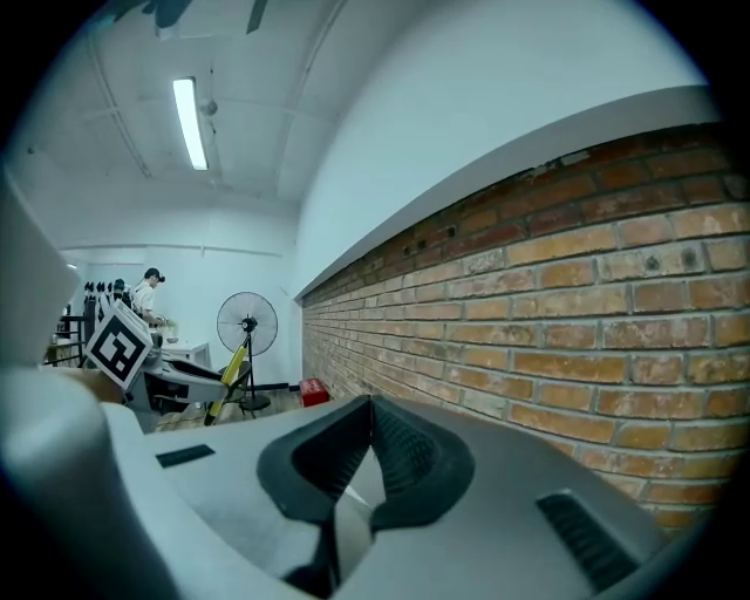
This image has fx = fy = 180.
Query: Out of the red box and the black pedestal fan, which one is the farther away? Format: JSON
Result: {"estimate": "black pedestal fan"}
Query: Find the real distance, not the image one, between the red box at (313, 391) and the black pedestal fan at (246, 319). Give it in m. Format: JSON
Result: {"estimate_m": 1.307}
